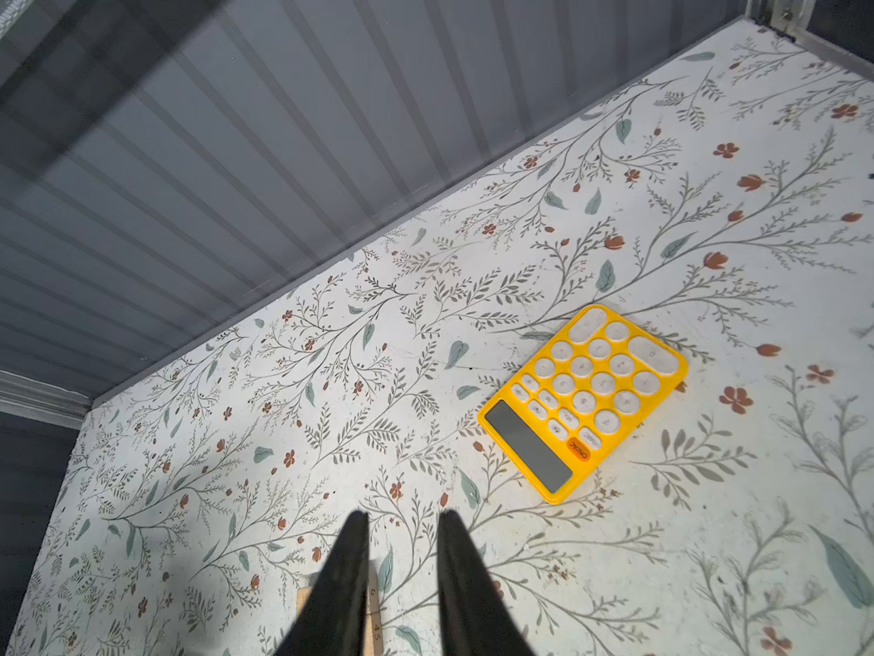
**Question:** Along the tool's pointing axis, how far past the tip is the yellow calculator at 585,398?
**Answer:** 6.3 inches

**Question:** Looking at the image, is the yellow calculator at 585,398 situated on the gripper's left or right?
**Answer:** Right

